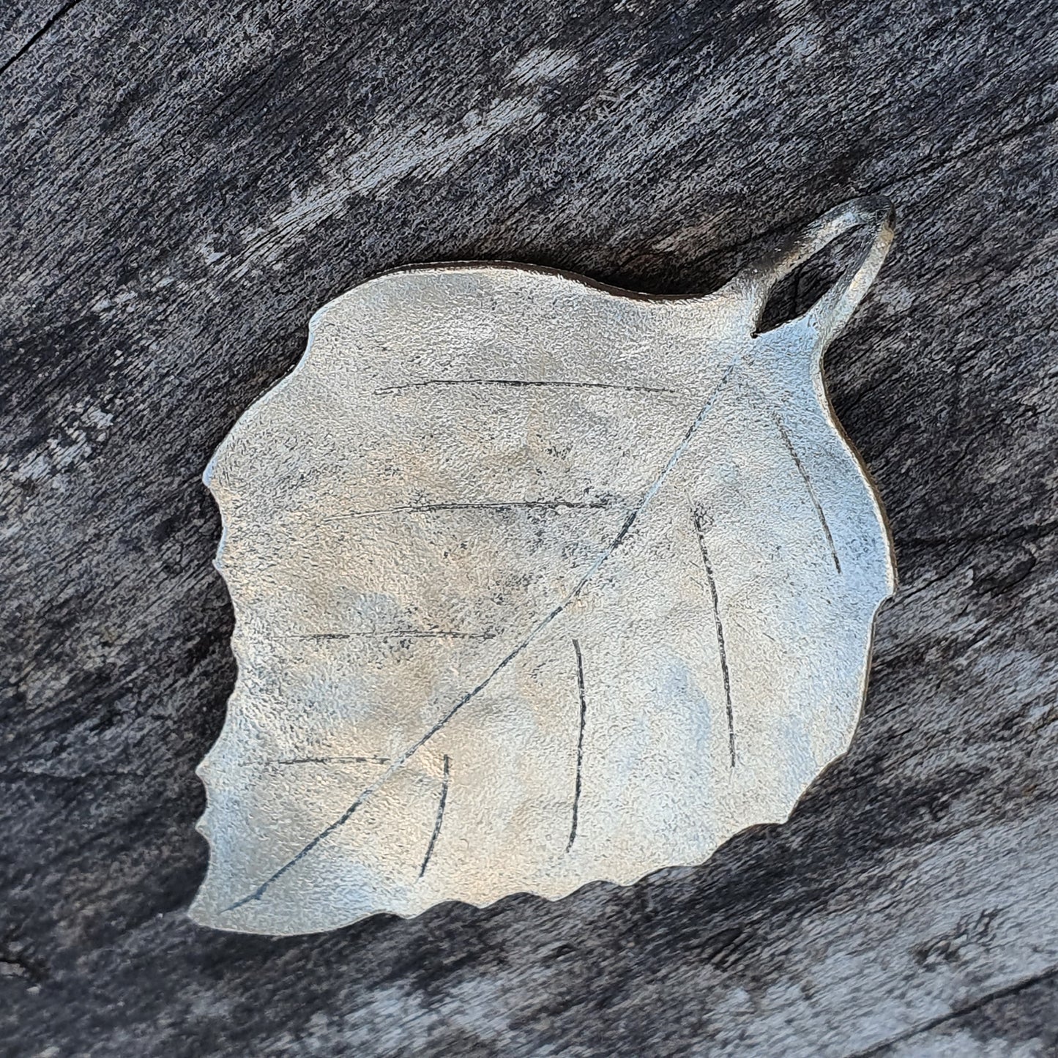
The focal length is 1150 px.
Quick check: width of the metal leaf casting (cm)? Reply in plain English.
The span of the metal leaf casting from edge to edge is 3.7cm.

How long is the metal leaf casting at its longest point (cm)? Reply in plain English.
The longest visible dimension of the metal leaf casting is 5.4cm.

Find the depth of the metal leaf casting. Measure in cm. Reply in plain English.
Relative to the camera, the metal leaf casting sits at a depth of 6.4cm.

